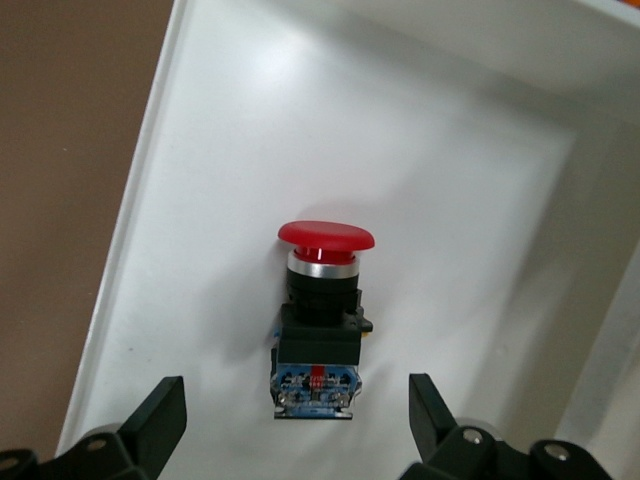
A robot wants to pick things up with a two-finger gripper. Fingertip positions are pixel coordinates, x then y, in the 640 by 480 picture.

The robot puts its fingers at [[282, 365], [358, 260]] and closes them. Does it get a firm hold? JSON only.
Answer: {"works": false, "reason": "too_narrow"}

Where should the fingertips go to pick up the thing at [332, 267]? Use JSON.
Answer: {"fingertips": [[253, 309], [383, 316]]}

